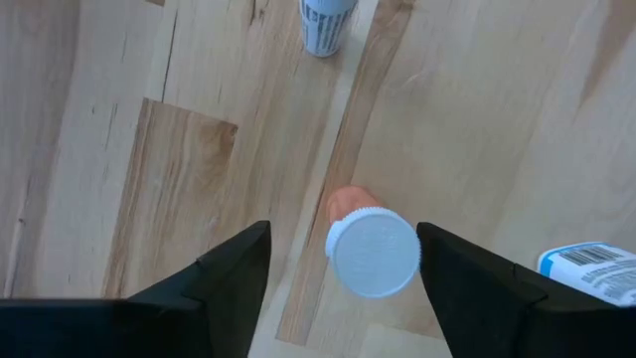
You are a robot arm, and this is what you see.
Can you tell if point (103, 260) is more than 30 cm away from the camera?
no
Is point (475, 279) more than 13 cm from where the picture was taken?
no
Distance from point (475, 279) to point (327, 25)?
about 8.4 cm
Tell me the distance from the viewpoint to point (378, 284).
about 9.2 cm
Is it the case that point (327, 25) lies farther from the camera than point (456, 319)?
yes
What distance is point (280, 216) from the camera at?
about 15.5 cm
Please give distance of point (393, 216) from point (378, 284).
about 2.0 cm
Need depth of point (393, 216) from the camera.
about 8.9 cm
